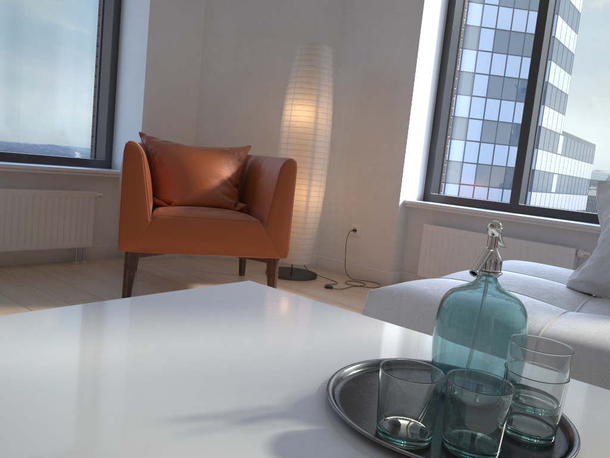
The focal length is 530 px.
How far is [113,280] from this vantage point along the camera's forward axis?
3031 mm

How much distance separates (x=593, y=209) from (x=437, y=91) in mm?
1300

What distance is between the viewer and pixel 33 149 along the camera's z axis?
11.3 ft

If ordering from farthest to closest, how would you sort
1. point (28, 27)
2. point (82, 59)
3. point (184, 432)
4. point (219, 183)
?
1. point (82, 59)
2. point (28, 27)
3. point (219, 183)
4. point (184, 432)

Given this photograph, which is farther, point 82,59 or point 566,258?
point 82,59

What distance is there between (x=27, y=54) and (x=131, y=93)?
2.16 feet

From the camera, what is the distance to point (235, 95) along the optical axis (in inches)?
152

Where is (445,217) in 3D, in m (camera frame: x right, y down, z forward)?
(0.94, -0.08, 3.56)

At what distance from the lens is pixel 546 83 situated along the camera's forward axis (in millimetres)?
3424

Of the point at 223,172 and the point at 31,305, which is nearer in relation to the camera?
the point at 31,305

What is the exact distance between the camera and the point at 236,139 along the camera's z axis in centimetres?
390

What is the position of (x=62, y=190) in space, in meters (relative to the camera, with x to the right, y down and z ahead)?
(-1.49, -0.24, 3.26)

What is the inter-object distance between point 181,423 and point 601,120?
11.1ft

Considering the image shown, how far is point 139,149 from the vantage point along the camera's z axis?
99.5 inches

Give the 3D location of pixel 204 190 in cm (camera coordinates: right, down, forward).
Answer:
(-56, -21, 291)

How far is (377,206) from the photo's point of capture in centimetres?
371

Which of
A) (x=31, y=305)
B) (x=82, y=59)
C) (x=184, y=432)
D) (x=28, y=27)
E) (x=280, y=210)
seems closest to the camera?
(x=184, y=432)

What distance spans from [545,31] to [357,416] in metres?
3.35

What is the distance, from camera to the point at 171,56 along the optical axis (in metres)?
3.61

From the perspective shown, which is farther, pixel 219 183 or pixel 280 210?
pixel 219 183

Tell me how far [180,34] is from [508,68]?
2248 mm

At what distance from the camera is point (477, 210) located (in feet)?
10.9

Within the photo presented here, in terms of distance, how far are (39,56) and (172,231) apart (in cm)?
172
